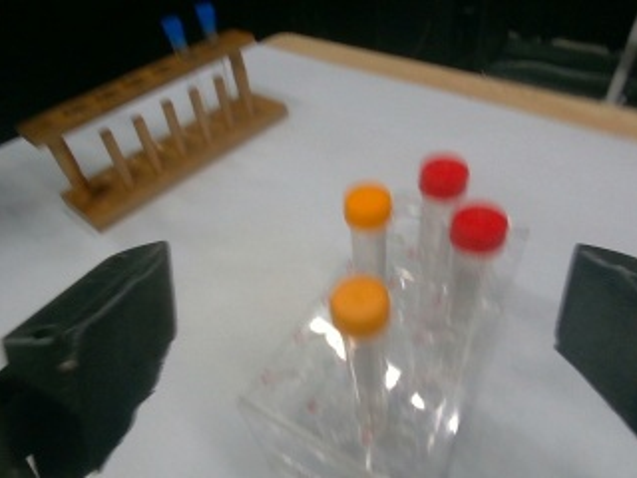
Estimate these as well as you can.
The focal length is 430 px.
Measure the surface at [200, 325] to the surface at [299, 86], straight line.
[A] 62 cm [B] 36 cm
[B] 36 cm
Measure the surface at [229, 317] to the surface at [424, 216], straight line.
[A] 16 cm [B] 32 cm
[A] 16 cm
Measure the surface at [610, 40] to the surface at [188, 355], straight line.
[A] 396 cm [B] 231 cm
[B] 231 cm
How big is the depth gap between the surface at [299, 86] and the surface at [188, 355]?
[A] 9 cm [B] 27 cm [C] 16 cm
[B] 27 cm
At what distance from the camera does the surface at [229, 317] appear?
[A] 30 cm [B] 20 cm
[A] 30 cm
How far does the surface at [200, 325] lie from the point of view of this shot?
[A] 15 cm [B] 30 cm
[B] 30 cm
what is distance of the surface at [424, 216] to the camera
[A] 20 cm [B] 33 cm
[A] 20 cm
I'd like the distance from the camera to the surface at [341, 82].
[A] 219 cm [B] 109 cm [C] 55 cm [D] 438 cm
[C] 55 cm
